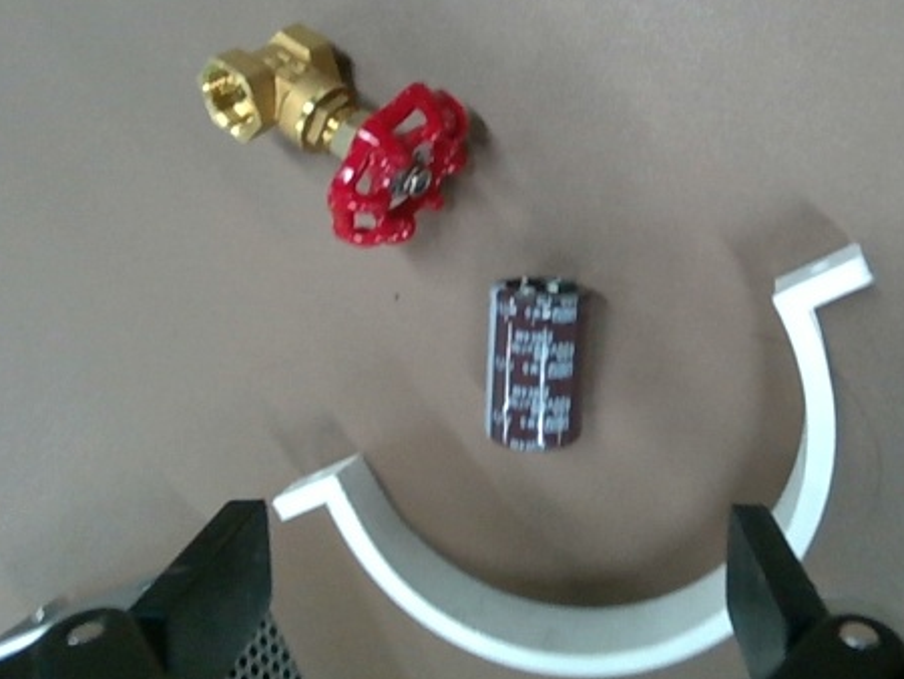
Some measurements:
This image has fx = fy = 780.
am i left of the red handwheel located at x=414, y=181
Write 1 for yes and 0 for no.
0
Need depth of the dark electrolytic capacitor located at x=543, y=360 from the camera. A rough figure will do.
Approx. 22 centimeters
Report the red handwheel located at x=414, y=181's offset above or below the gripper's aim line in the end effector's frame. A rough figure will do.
Up: 8 centimeters
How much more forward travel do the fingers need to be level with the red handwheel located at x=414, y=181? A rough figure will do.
Approx. 6 centimeters
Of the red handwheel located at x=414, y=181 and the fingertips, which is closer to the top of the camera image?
The red handwheel located at x=414, y=181
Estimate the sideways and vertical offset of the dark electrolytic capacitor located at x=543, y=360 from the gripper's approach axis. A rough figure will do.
Right: 1 centimeter, up: 3 centimeters
